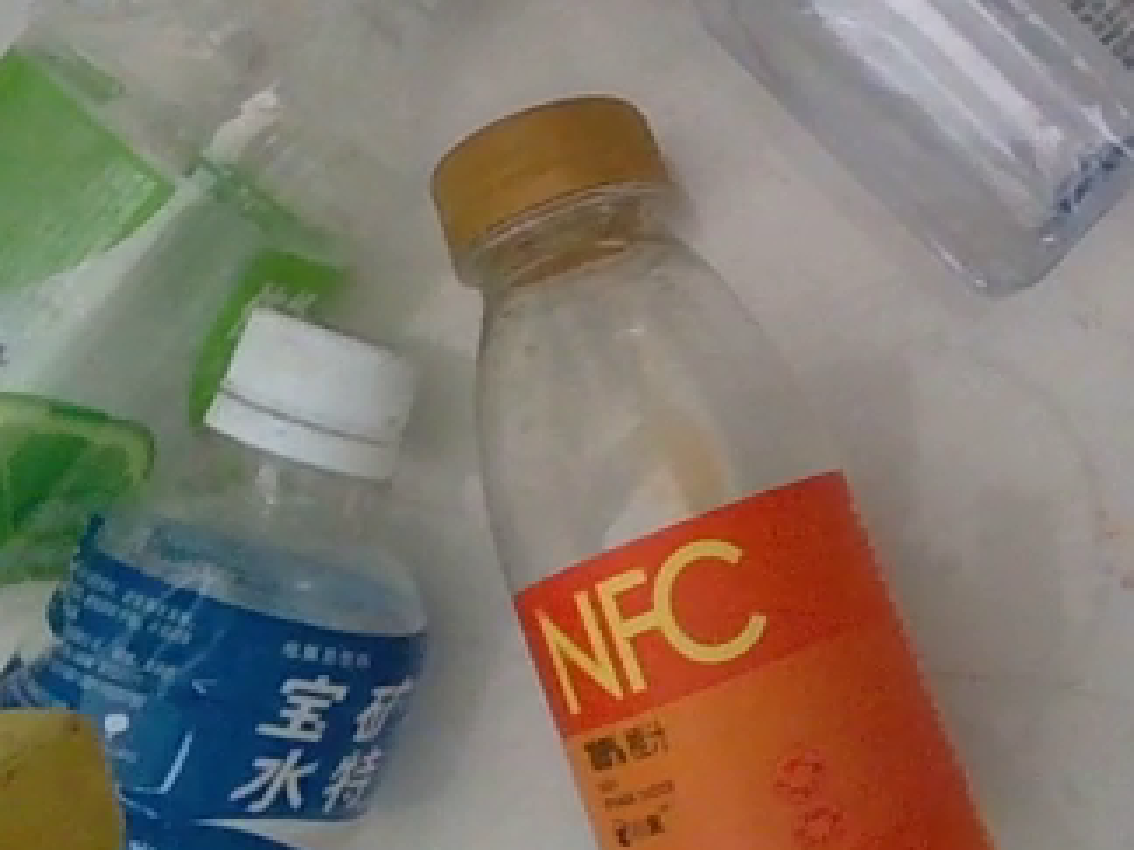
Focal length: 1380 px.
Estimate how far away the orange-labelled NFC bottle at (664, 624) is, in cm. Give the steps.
Real span ≈ 5.4 cm
Edges: (538, 672), (872, 547)
Apparent span = sqrt((872 - 538)^2 + (672 - 547)^2) = 357 px
Distance = focal length * real span / apparent span = 1380 * 5.4 / 357 = 20.9 cm
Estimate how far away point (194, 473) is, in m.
0.217
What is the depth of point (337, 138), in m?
0.222
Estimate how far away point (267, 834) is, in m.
0.202
